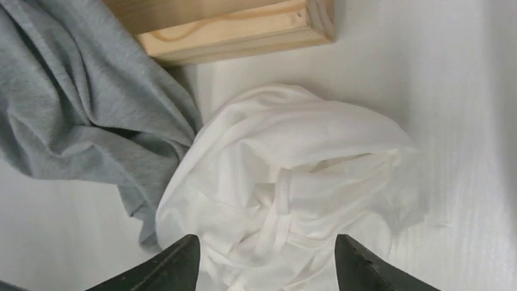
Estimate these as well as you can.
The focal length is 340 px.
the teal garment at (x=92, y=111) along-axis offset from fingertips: 155 millimeters
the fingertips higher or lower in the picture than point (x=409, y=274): higher
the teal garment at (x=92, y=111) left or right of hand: left
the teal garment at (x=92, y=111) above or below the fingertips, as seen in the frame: above
